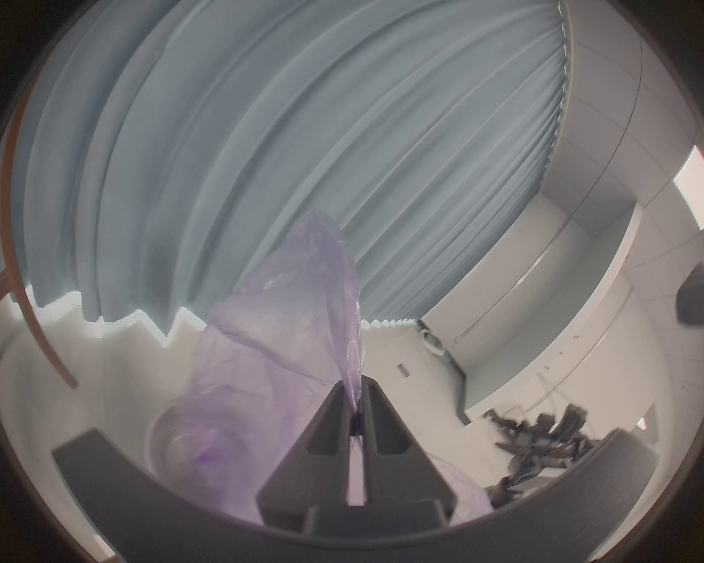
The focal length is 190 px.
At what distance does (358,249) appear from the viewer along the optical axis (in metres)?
0.73

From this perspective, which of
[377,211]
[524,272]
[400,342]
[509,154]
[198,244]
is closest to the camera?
[198,244]

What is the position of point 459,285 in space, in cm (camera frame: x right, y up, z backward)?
(139.9, -4.4, -228.4)

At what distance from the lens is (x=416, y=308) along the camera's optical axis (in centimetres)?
197.7

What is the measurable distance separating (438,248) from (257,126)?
3.872 feet

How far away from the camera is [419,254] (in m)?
1.11

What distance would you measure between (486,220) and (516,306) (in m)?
1.43

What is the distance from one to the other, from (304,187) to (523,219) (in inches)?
114.91

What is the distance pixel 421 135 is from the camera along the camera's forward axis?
0.47 m

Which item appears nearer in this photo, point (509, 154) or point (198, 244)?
point (198, 244)

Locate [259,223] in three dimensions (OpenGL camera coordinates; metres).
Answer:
(-0.236, 0.149, -0.435)

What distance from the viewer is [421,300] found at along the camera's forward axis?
73.07 inches

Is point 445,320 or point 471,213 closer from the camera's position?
point 471,213

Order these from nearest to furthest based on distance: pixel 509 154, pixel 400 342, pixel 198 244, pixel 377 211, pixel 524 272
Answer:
1. pixel 198 244
2. pixel 377 211
3. pixel 509 154
4. pixel 400 342
5. pixel 524 272

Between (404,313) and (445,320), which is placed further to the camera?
(445,320)

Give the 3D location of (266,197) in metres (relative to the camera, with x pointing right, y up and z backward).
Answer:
(-0.209, 0.205, -0.412)

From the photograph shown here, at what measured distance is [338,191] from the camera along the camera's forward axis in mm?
538

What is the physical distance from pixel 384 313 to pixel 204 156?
1.46 meters

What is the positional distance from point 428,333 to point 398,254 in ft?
5.55

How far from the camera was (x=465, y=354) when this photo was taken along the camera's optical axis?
2166mm

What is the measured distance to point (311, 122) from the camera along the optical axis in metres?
0.35

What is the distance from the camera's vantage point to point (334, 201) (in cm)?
54.8

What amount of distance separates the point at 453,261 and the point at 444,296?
0.95 metres
